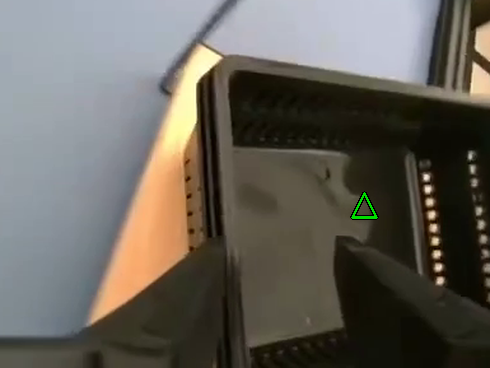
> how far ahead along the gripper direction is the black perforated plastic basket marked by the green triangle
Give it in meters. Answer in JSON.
{"estimate_m": 0.100}
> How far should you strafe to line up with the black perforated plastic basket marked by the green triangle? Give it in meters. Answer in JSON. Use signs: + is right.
{"right_m": 0.055}
